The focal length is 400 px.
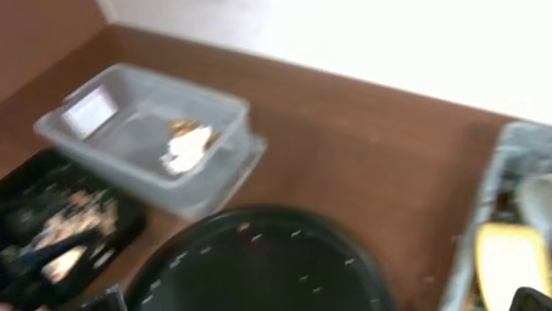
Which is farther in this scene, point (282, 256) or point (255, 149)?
point (255, 149)

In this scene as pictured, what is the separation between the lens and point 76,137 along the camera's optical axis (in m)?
0.74

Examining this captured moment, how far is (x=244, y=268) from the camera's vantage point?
22.01 inches

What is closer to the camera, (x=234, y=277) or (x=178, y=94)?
(x=234, y=277)

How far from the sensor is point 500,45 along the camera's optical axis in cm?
60.2

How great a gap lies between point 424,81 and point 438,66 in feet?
0.14

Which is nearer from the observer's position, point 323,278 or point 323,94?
point 323,278

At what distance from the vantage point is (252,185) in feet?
2.18

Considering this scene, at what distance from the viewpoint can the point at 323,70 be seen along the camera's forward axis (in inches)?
33.12

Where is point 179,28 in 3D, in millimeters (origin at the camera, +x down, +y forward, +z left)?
(-312, 1000, 234)

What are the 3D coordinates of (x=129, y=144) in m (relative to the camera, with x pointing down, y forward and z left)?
(-0.020, 0.771, 0.273)

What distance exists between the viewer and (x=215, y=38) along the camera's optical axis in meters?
0.95

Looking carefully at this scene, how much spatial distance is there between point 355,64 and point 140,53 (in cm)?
53.9

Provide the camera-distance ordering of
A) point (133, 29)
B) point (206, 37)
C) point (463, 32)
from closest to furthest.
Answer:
point (463, 32) < point (206, 37) < point (133, 29)

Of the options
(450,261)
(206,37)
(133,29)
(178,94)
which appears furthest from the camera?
(133,29)

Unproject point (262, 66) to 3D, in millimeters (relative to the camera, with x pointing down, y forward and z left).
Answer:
(-197, 887, 28)

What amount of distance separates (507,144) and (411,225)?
176mm

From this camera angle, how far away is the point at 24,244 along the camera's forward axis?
47.2 cm

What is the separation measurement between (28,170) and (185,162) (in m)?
0.28

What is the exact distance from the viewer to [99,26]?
1.11 m

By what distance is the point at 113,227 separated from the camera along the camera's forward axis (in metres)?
0.63

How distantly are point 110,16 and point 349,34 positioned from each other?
28.07 inches

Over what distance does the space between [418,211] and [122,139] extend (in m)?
0.56
